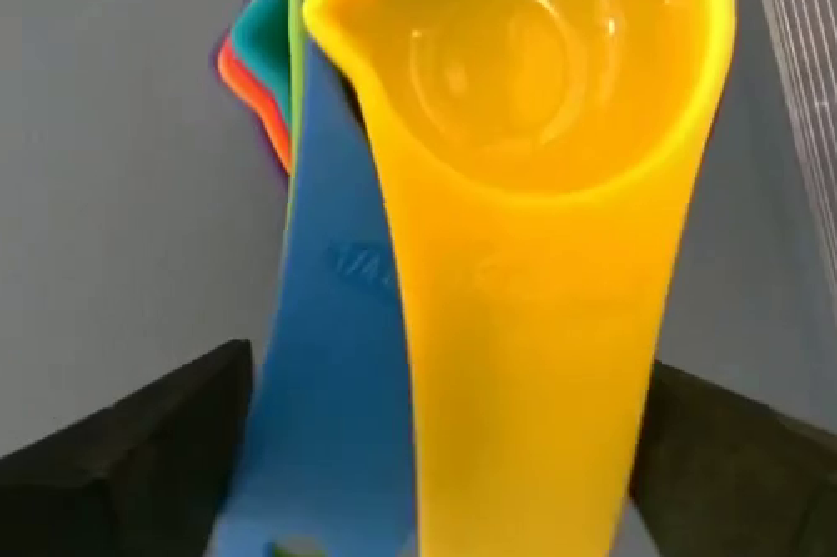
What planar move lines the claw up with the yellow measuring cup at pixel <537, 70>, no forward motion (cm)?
1.2 centimeters right and 5.6 centimeters up
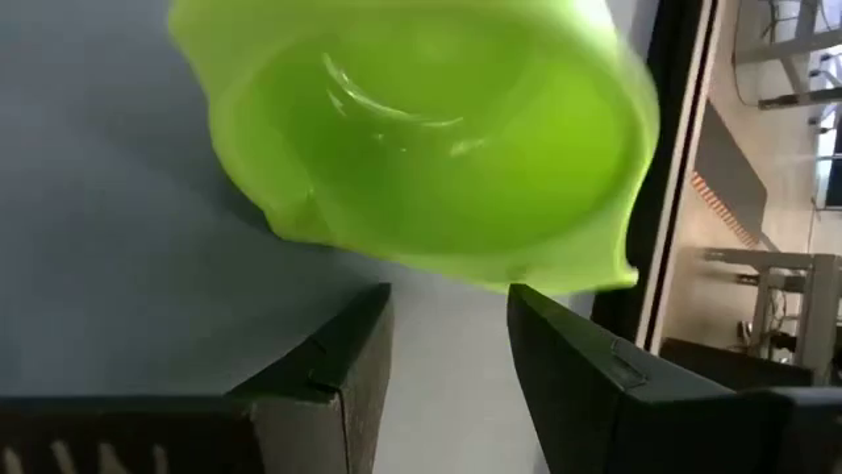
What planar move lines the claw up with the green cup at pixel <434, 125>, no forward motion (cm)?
0.7 centimeters left and 4.5 centimeters up
